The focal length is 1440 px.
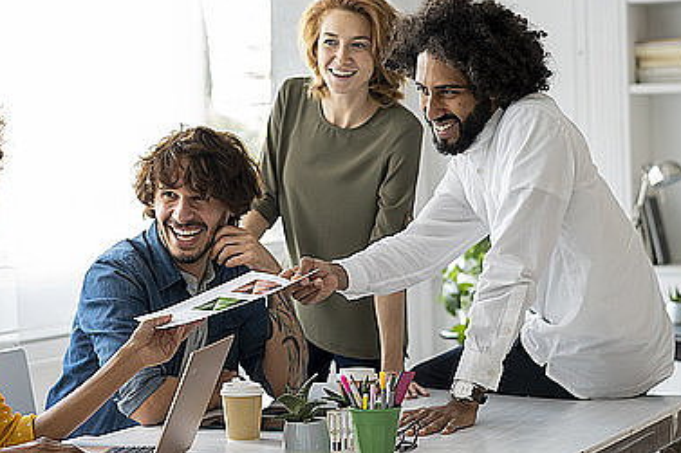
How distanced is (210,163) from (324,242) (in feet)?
3.11

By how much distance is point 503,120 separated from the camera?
2.82 metres

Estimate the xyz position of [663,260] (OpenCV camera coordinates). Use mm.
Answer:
(1233, 130, 5568)

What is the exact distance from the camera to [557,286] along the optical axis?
9.29 ft

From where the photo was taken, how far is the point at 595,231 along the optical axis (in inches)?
109

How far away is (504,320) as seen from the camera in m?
2.60

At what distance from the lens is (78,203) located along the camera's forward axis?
412cm

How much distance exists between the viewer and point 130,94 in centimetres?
436

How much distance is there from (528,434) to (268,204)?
4.68 ft

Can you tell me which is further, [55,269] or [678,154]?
[678,154]

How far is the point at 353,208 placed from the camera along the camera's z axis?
3.65 metres

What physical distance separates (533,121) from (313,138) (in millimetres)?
1089

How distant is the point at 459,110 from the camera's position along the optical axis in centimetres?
282

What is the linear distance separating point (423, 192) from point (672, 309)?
158 centimetres

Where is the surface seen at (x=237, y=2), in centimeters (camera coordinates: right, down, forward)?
(-36, -78, 500)

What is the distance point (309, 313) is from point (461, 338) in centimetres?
137

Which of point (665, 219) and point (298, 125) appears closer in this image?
point (298, 125)

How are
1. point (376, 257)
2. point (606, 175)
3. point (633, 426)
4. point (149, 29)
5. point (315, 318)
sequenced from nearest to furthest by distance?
point (633, 426), point (376, 257), point (315, 318), point (149, 29), point (606, 175)

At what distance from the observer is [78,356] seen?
273cm

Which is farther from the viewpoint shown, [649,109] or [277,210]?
[649,109]

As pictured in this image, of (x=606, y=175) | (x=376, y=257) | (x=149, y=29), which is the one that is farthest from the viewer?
(x=606, y=175)

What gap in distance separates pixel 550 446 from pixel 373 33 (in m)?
1.52

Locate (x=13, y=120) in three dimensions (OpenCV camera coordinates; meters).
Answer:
(-0.88, -0.29, 3.85)
